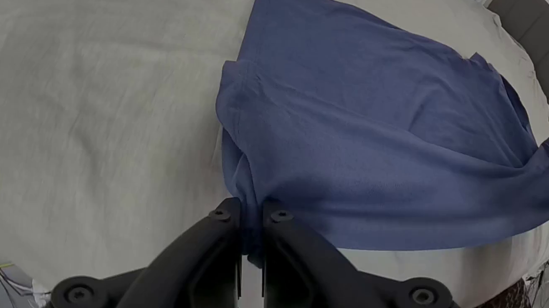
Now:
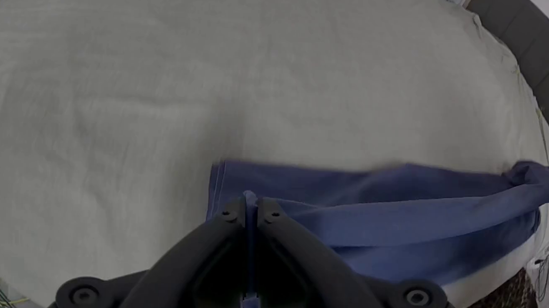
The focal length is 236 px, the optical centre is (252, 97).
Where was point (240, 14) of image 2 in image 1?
out of view
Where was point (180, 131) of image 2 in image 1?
[185, 78]
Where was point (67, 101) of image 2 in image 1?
[67, 44]
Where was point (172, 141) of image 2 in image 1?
[174, 88]
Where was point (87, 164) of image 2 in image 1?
[79, 106]
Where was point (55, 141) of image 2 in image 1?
[49, 83]
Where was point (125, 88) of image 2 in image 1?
[131, 33]
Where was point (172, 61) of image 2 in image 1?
[183, 11]
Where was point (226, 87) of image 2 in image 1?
[239, 39]
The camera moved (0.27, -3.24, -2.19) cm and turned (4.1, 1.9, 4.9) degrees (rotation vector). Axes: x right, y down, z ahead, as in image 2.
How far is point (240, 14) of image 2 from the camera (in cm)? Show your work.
Same point in image 1: out of view, so can't triangulate
Estimated depth ≈ 38.5 cm
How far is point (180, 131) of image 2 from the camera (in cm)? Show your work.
Same point in image 1: (185, 78)
Lens distortion: small
Corrected for the turn = (185, 78) rotated by (-4.1, -1.9, -4.9) degrees = (176, 101)
Parallax in y = 101 - 131 = -30 px
Pixels from centre = 101 - 97 = 4 px
Depth = (focal length * move down - pixels from centre * move ahead) / parallax = (236 * (-3.24) - 4 * (-2.19)) / (-30) = (-764.64 - (-8.76)) / (-30) = -755.88 / (-30) = 25.2 cm
